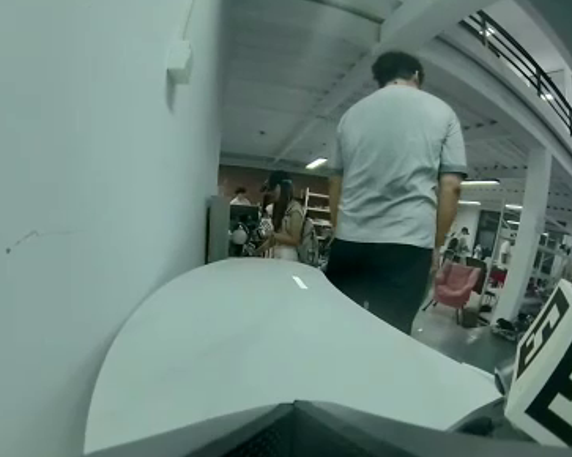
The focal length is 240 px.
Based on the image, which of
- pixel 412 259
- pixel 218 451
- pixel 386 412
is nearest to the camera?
pixel 218 451

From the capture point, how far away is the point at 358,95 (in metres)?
2.906

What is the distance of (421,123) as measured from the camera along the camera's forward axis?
859 millimetres

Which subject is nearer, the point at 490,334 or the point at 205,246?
the point at 205,246

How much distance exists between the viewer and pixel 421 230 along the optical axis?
0.855 meters

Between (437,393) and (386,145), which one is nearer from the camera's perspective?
(437,393)

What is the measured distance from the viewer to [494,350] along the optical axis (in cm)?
175.5

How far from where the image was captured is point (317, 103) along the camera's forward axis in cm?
323.9

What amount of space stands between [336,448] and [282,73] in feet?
10.231

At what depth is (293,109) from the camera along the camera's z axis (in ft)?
11.507

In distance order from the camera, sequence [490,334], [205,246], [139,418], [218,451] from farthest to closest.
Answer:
[490,334], [205,246], [139,418], [218,451]

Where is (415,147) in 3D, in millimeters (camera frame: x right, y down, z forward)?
(490, -331, 866)

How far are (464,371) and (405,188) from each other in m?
0.707

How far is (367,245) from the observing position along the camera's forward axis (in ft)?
3.102

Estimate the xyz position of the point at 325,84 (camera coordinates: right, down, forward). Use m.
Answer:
(0.448, -1.726, 2.724)

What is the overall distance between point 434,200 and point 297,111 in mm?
3201

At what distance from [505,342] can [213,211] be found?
3.323 metres

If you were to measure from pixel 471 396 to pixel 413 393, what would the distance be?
10.5 centimetres

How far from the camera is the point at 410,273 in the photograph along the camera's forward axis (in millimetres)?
863

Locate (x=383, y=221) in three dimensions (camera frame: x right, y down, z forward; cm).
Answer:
(38.5, -3.8, 91.7)

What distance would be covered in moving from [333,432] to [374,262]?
0.930 m

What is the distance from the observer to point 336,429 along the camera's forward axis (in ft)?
0.213

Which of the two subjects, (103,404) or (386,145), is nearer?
(103,404)
